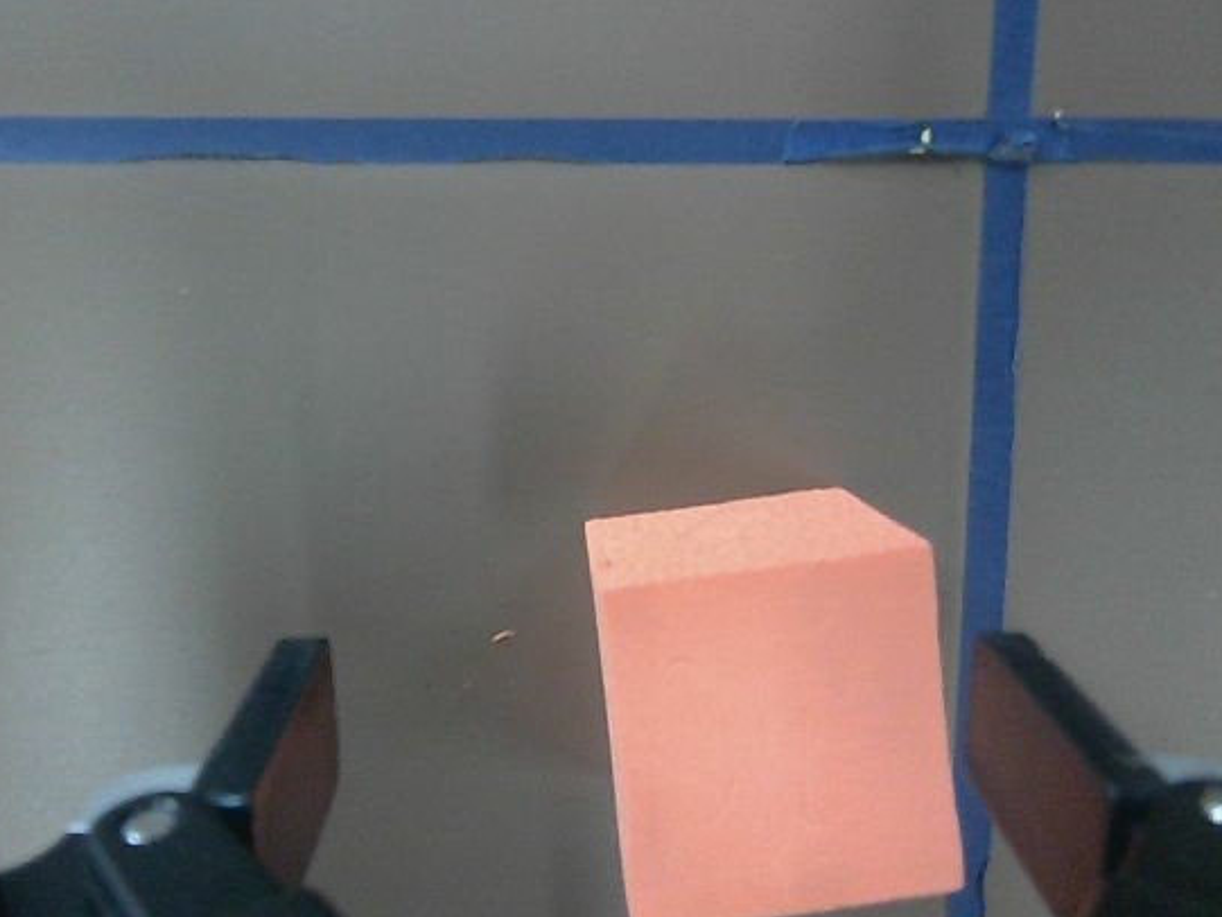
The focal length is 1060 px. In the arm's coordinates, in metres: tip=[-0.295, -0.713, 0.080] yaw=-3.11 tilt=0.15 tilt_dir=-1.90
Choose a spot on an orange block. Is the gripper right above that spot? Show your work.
Orange block: pixel (766, 626)
Spot straight below the gripper: (634, 624)
Offset right in the image ≈ 0.023 m
Offset up in the image ≈ -0.001 m
Image right, in the arm's axes = (cos(yaw), sin(yaw)) = (cos(-3.11), sin(-3.11)) = (-1.000, -0.032)
Image up, in the arm's axes = (-sin(yaw), cos(yaw)) = (0.032, -1.000)
Move = offset right × image right + offset up × image up = 0.023 × (-1.000, -0.032) + (-0.001) × (0.032, -1.000) = (-0.023, 0.000) m
Target = tip + move = (-0.295, -0.713) + (-0.023, 0.000) = (-0.318, -0.713) m
Distance to move = √((-0.023)² + 0.000²) = 0.023 m
Lined up (within 0.02 m)? 0.023 ≥ 0.02, so no
